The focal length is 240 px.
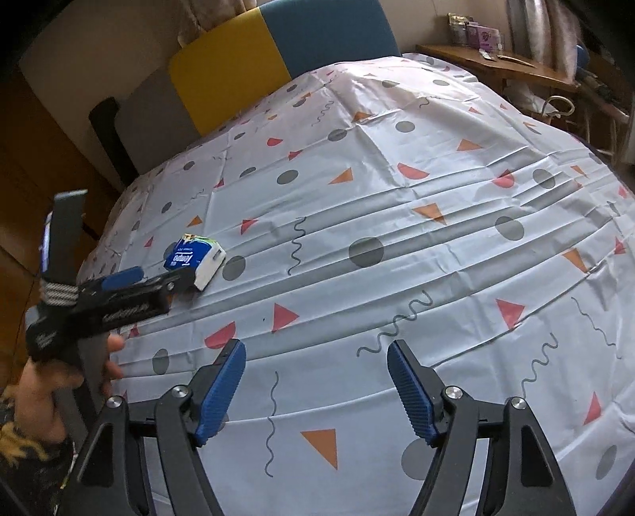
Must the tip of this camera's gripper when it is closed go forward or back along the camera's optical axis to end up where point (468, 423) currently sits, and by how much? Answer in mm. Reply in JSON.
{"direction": "back", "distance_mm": 75}

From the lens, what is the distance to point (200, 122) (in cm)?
67.6

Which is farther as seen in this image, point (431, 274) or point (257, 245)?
point (257, 245)

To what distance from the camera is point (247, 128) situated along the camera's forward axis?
490 millimetres

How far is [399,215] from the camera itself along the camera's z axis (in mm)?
215

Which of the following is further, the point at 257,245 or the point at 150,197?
the point at 150,197

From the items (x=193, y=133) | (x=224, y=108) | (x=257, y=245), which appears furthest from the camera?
(x=193, y=133)

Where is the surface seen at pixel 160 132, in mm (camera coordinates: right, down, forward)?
(-602, -560, 678)

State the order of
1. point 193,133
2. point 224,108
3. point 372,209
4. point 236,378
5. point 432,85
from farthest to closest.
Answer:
point 193,133, point 224,108, point 432,85, point 372,209, point 236,378

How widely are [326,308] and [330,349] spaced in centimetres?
3.4

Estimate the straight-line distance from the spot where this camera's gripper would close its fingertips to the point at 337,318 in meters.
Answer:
0.06

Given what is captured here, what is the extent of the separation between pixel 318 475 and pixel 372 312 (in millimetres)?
128

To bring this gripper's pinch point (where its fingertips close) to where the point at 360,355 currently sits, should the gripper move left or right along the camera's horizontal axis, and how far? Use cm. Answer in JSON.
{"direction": "right", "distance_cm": 3.1}

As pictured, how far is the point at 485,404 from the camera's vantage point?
0.07 metres

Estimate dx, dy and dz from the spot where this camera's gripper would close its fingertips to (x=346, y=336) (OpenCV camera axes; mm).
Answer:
(22, 8, 49)

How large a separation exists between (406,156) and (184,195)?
399 mm

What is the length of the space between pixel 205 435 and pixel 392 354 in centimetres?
8.9

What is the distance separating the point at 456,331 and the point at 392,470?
106mm

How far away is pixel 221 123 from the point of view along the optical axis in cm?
68.9

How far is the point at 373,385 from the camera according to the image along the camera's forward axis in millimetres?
153

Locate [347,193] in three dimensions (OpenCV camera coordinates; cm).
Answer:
(3.5, -9.1, 25.1)

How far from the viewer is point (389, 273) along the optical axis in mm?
191

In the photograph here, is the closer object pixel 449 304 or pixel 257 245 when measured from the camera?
pixel 449 304

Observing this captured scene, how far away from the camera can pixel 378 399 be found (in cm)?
14.7

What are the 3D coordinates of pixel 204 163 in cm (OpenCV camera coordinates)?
(-24.3, -24.9, 45.4)

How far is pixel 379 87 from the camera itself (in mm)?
306

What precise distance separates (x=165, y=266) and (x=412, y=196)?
29.1 cm
